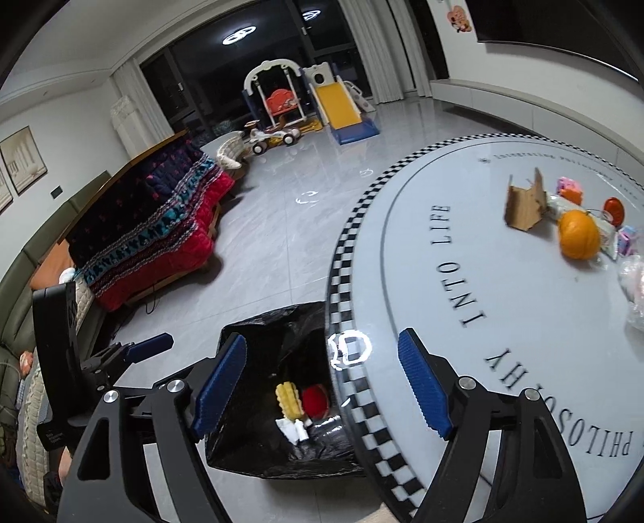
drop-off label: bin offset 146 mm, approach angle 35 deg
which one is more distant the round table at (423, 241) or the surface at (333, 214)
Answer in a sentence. Comparing the surface at (333, 214) and the round table at (423, 241), the more distant object is the surface at (333, 214).
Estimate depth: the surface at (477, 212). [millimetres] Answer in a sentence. The surface at (477, 212) sits 263 millimetres from the camera.
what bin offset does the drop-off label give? The label gives a bin offset of 146 mm.
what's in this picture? A wide-angle view of a living room with robot grippers in front, a round white table with fruit and clutter on it, a black trash bag holding a few items, a sofa and a kids' slide by the window.
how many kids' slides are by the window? Just one
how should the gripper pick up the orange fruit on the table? Close the jaws gently around its sides and lift slowly so it doesn't get squashed or roll away.
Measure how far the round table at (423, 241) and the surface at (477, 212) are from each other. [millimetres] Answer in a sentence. Going straight from the round table at (423, 241) to the surface at (477, 212) covers 93 millimetres.
